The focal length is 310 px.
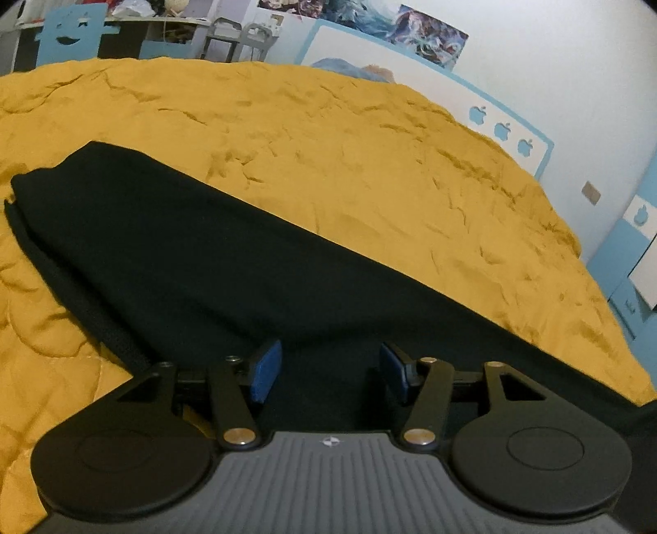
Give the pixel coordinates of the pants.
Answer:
(197, 263)

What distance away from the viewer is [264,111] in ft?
1.65

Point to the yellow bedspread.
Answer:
(369,164)

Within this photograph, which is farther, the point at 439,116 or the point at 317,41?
the point at 317,41

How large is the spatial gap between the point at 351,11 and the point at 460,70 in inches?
27.09

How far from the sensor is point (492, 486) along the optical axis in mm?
43

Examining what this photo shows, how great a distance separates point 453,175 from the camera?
31.61 inches

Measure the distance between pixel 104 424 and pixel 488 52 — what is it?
6.386 ft

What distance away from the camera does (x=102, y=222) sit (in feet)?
0.51

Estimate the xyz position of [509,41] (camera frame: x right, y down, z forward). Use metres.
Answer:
(1.018, -1.309, 1.116)

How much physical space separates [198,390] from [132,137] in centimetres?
28.0

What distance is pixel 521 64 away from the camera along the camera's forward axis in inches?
45.84

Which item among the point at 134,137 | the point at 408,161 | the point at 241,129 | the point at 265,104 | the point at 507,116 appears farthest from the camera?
the point at 507,116

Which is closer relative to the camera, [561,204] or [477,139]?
[477,139]

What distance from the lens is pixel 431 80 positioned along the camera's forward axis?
135.0cm

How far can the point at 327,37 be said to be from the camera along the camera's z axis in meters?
1.33

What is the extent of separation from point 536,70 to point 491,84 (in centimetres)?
32.7

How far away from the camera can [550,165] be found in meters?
1.41

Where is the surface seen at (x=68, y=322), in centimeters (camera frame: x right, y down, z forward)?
(-13.0, 2.4, 11.2)
